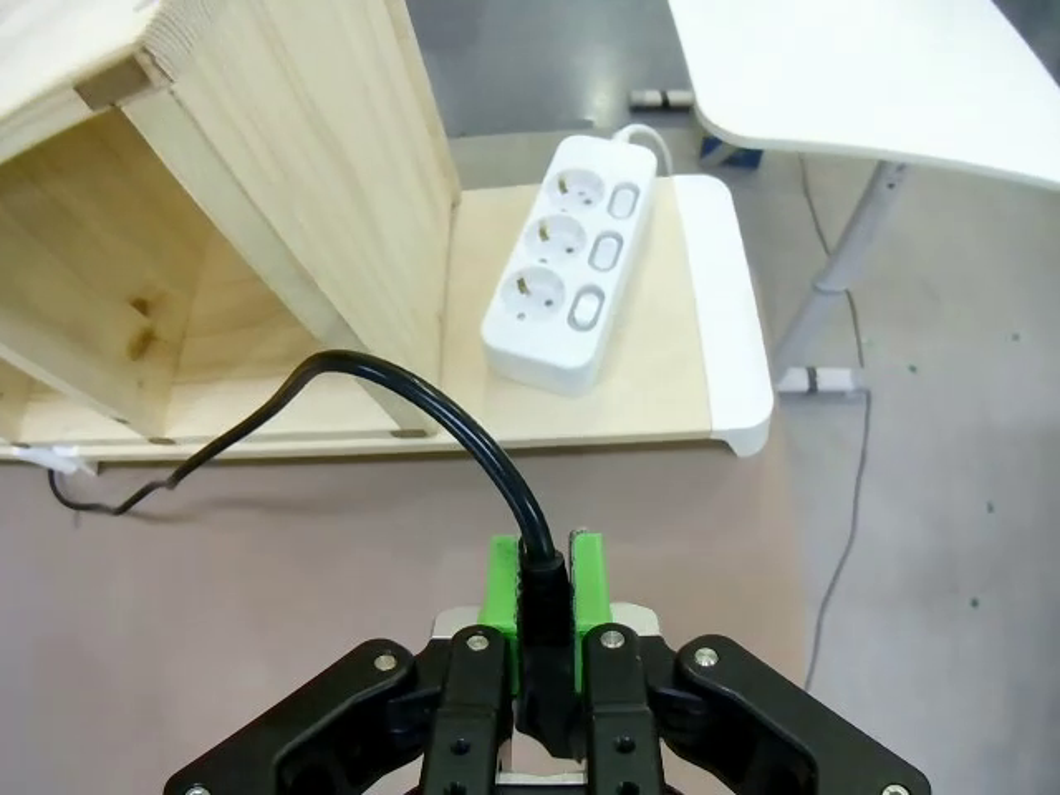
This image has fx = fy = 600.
Q1. Set the gripper width for the small white multi-socket power strip: how wide is it?
A) 7 cm B) 3 cm
A1. A

Q2. For this image, determine the depth of the small white multi-socket power strip.
A) 34 cm B) 19 cm C) 62 cm D) 114 cm
A2. A

